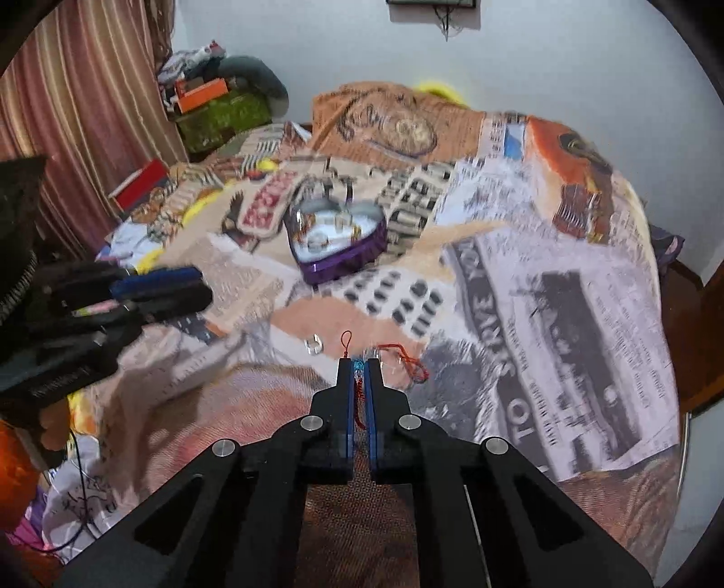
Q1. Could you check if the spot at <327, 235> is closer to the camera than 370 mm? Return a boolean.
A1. True

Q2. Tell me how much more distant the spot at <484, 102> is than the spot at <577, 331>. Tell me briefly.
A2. Approximately 789 mm.

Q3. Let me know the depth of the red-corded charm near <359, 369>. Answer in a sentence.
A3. It's 116 mm away.

